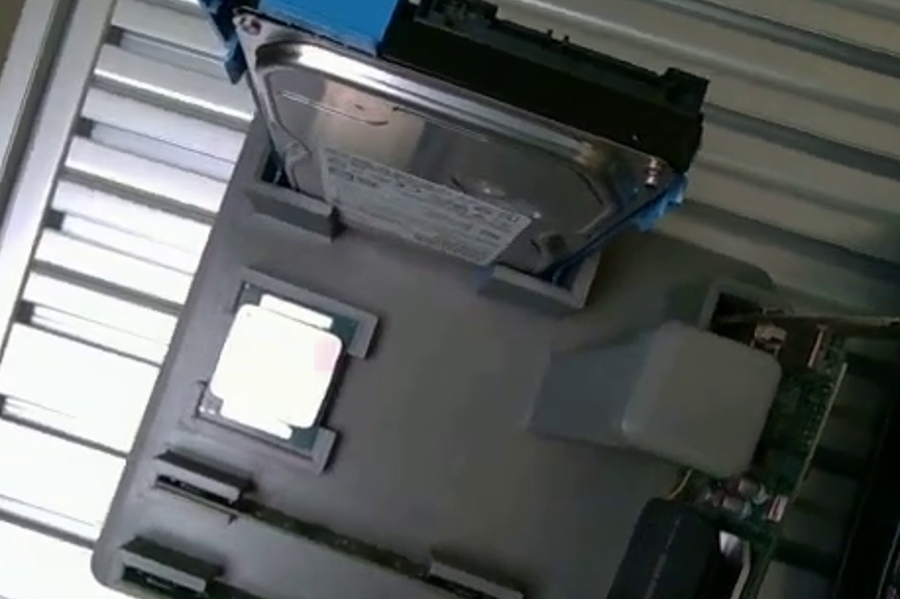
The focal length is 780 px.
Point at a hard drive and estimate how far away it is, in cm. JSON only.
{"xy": [460, 134], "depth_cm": 16.8}
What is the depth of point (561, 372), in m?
0.275
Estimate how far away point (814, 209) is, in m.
0.310
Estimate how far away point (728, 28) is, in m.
0.314
